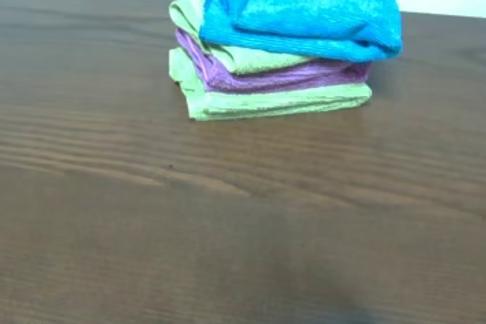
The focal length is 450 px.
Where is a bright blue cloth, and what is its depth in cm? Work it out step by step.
Position in the image: (299, 2)
Opposite edges: (206, 4), (396, 4)
Apparent span = 396 - 206 = 190 px
Actual span ~ 14.3 cm
Distance = focal length * actual span / apparent span = 450 * 14.3 / 190 = 33.9 cm
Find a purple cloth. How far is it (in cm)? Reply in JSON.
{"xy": [320, 72], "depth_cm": 36.0}
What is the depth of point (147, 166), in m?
0.34
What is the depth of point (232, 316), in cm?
24.9
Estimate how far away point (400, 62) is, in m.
0.46
